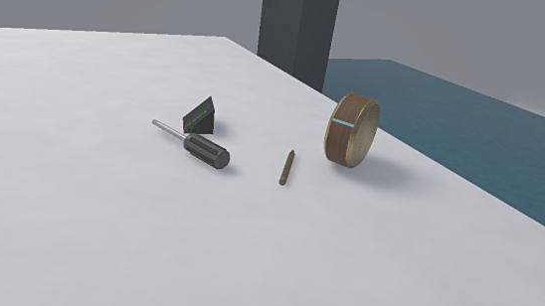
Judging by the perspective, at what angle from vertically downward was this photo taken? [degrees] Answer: 64
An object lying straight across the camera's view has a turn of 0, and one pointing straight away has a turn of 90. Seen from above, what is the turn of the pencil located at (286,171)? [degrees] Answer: 79
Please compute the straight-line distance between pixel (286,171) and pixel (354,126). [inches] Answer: 3.4
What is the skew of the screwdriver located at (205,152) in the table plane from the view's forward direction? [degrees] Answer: 53
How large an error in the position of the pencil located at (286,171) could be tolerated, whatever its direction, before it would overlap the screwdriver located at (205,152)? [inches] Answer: 2.3
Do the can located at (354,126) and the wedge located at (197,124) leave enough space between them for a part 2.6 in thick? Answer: Yes.
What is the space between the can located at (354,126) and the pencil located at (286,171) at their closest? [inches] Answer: 1.4
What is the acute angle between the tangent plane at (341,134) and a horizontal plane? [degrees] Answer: 79
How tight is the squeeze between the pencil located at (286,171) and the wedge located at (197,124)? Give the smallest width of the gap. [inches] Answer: 4.1
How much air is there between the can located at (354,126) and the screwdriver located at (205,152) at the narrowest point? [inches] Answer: 4.2
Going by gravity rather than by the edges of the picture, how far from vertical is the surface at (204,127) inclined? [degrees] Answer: 0
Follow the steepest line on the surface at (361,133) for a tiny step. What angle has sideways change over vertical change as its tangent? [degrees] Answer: 1
